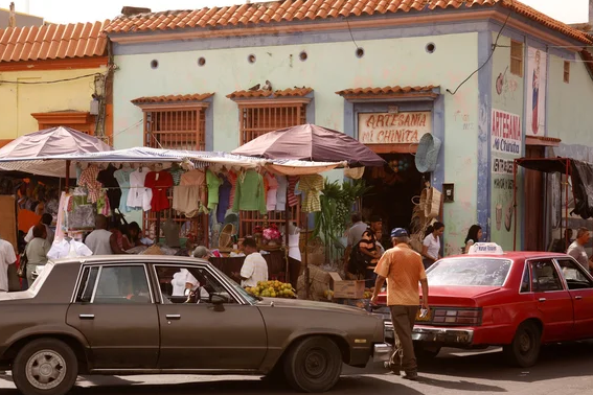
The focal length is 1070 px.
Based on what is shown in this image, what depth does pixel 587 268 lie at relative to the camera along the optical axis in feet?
55.9

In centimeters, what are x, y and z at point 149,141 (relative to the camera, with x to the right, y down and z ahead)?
(-317, -120, 2310)

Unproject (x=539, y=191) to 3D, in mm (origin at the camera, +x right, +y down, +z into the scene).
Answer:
(5106, -121, 22602)

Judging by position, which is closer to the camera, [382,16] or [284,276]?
[284,276]

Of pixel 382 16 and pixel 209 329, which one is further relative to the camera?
pixel 382 16

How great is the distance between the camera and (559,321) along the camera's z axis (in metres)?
13.0

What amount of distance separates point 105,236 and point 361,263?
4.26 m

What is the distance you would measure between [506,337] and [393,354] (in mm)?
1393

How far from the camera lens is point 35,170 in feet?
63.0

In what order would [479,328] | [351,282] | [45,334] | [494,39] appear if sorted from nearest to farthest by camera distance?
[45,334]
[479,328]
[351,282]
[494,39]

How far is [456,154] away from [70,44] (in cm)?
928

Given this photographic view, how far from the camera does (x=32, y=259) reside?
15.9 meters

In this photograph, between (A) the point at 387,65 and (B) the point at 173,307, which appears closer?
(B) the point at 173,307

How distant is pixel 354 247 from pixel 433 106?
3.71 metres

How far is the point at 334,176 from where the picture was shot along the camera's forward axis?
69.5ft

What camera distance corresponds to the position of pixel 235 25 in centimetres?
2234

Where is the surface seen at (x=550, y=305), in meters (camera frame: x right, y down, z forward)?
(3.05, 1.30, 12.90)

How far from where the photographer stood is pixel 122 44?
23.6 metres

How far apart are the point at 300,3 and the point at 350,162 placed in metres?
5.74

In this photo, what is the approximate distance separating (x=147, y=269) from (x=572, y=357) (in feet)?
20.2

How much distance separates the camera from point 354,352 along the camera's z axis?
10891 millimetres

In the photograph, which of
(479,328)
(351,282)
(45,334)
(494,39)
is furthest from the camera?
(494,39)

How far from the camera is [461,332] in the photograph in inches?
469
